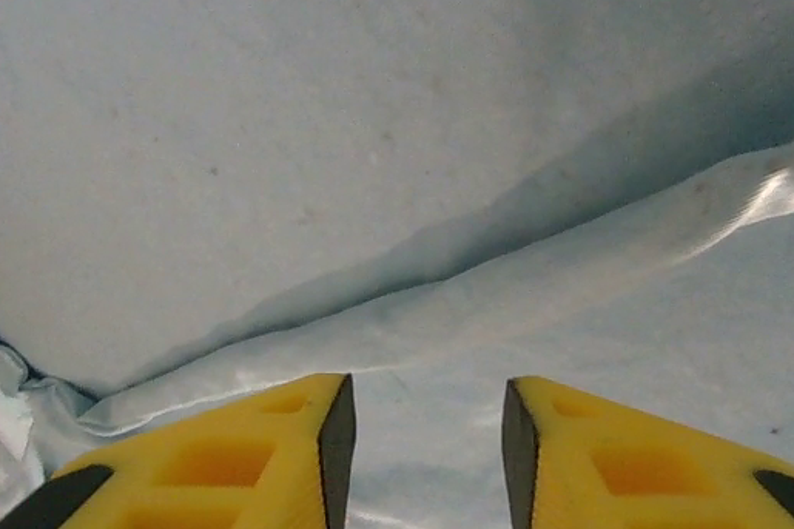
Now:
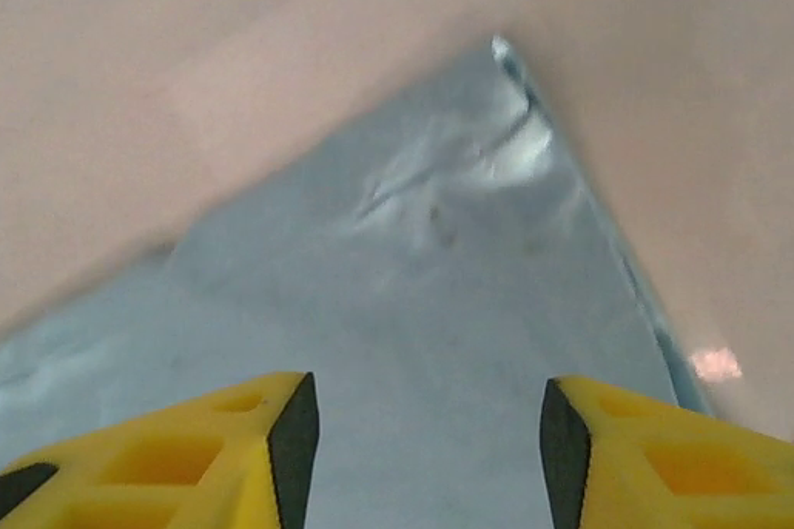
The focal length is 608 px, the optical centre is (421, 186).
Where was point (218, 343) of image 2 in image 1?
out of view
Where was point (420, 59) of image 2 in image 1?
out of view
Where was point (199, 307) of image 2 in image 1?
out of view
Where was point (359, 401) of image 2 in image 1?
out of view
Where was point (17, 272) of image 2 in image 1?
out of view
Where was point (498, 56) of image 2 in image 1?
out of view
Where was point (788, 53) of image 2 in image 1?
out of view
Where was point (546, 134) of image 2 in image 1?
out of view
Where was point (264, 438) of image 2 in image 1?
on the gripper
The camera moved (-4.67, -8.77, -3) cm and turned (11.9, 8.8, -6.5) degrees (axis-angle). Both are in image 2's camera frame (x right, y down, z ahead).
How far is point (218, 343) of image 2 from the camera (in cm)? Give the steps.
In image 1: out of view, so can't triangulate
Depth ≈ 17.8 cm
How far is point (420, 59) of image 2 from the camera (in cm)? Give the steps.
In image 1: out of view, so can't triangulate
Depth ≈ 13.2 cm
